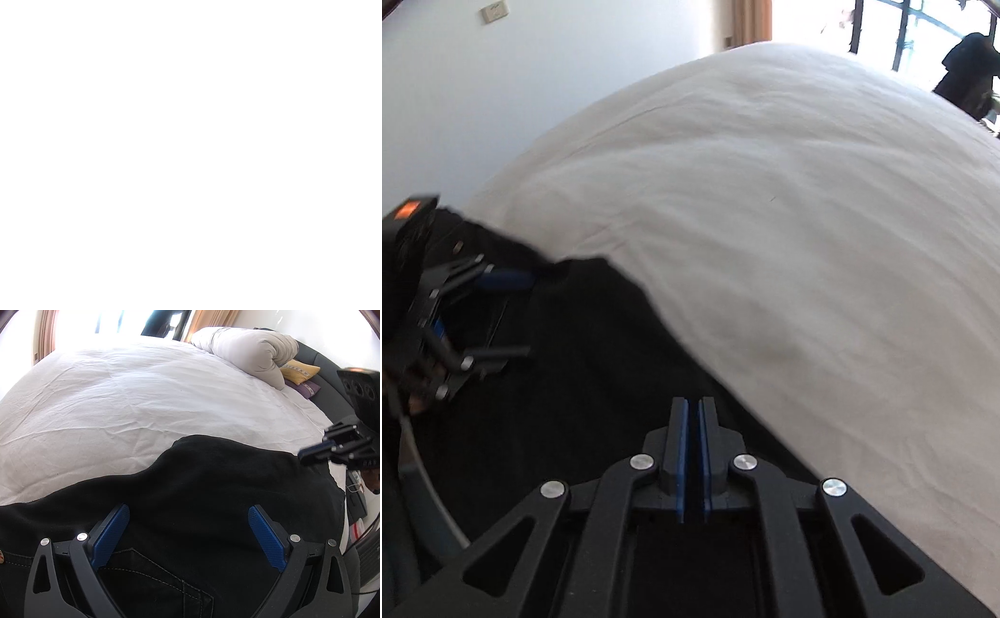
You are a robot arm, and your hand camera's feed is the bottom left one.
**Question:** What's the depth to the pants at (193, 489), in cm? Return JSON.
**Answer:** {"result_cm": 13.1}

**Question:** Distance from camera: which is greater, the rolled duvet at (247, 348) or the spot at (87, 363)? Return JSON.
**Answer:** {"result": "rolled duvet at (247, 348)"}

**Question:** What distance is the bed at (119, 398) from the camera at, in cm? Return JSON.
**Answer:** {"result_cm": 20.2}

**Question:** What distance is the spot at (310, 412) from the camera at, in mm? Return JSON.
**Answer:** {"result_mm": 987}

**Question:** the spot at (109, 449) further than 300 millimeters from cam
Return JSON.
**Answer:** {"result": false}

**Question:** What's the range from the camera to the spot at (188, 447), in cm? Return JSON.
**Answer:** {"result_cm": 15.4}

